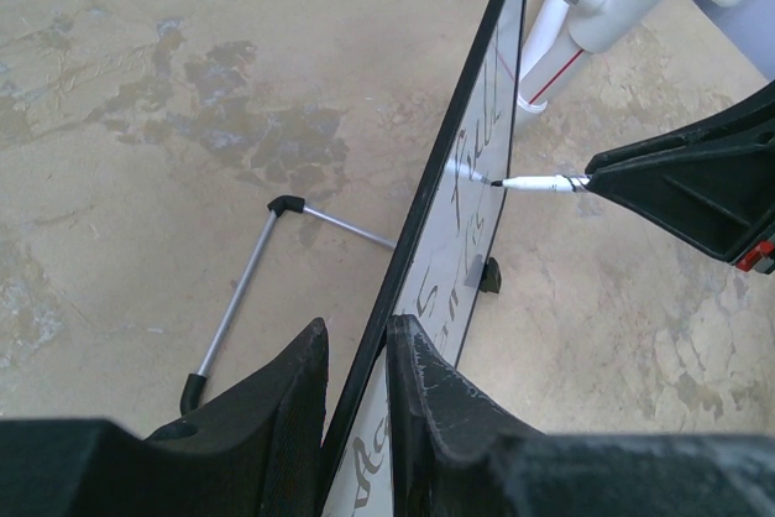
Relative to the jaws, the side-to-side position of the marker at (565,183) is 104 mm to the right.
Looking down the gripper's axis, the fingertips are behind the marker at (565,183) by 138 mm.
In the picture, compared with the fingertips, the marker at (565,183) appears higher.
